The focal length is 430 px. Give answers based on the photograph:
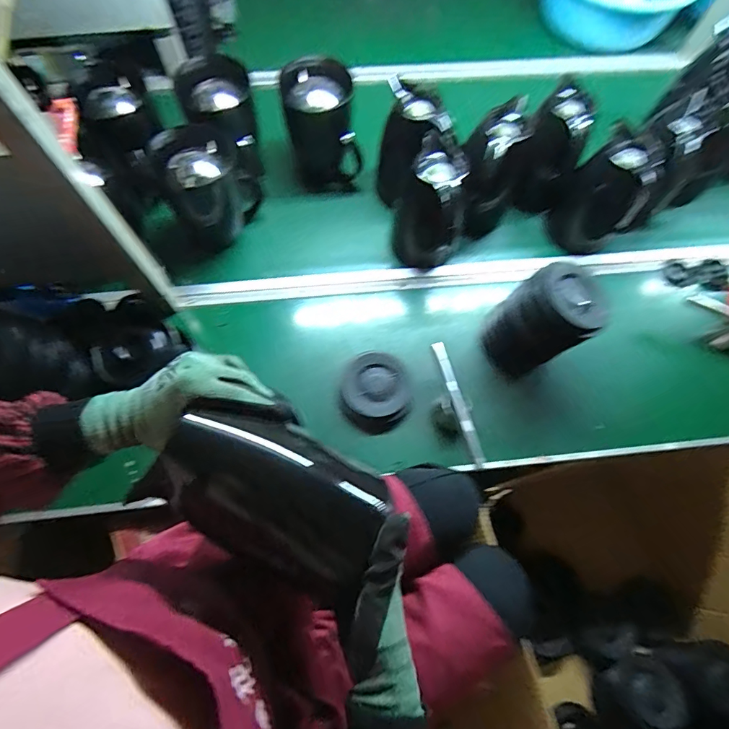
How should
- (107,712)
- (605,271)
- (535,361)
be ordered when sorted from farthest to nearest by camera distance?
1. (605,271)
2. (535,361)
3. (107,712)

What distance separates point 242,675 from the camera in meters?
0.334

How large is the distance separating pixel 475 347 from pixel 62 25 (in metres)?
0.936

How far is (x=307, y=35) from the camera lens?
104.5cm

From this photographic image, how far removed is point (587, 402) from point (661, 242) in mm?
354

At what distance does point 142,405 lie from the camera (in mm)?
363

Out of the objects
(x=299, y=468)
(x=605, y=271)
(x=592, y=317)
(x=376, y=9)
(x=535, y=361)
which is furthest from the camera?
(x=376, y=9)

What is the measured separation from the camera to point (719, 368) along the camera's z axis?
0.728 metres

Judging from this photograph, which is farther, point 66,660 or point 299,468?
point 299,468

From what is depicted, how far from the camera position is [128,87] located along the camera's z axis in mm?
695

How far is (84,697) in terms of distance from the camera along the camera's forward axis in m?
0.226

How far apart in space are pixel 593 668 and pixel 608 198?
0.877 m

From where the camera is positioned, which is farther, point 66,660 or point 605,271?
point 605,271

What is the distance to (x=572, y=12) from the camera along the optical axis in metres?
0.990

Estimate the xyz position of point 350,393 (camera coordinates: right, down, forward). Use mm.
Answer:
(-22, 46, 684)

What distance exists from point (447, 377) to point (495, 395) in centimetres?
10.3

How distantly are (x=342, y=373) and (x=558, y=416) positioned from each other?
35.6 centimetres

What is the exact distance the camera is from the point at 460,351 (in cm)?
69.2

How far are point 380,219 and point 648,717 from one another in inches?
39.76

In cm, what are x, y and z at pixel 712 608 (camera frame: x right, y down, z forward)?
(66.2, 46.4, 81.6)

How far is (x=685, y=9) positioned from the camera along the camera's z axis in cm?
88.0

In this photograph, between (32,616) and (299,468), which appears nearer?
(32,616)

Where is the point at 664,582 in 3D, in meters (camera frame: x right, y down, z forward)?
(0.623, 0.454, 0.891)
